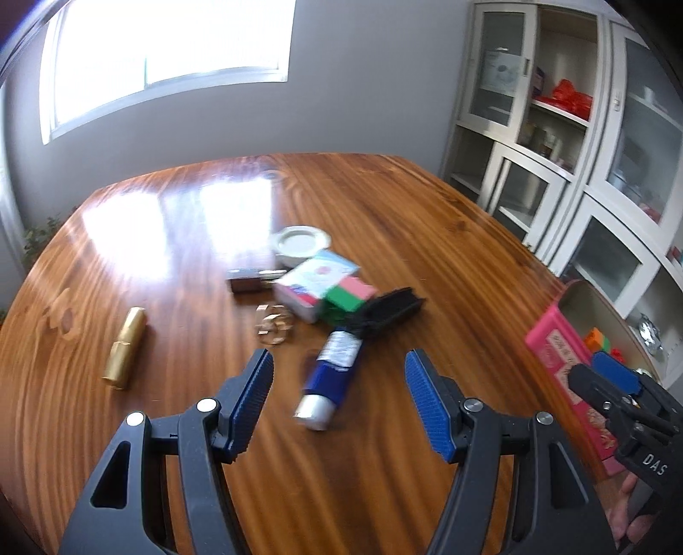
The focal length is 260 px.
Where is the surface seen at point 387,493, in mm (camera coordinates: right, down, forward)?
(35, 144, 137)

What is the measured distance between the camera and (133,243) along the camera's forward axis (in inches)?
12.22

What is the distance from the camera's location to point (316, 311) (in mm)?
238

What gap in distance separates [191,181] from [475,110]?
145.8 centimetres

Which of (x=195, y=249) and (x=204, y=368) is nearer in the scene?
(x=204, y=368)

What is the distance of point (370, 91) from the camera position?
3.356 feet

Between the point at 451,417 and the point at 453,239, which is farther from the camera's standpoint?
the point at 453,239

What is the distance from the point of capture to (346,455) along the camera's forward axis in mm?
158

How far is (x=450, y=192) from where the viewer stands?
57.1 cm

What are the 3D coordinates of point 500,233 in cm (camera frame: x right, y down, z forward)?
(32.6, -10.3, 44.5)

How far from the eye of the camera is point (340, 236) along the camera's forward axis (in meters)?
0.361

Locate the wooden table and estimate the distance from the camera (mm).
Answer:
(384, 205), 453 mm

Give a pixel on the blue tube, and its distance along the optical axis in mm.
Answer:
[329, 380], 180 mm

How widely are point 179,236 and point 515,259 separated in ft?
1.782

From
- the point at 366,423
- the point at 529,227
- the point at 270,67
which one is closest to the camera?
the point at 366,423

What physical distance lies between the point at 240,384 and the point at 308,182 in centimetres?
48.7

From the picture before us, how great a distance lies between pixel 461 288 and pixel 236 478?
0.311 meters

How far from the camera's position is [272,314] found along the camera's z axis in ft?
0.755

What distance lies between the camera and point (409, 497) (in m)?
0.134
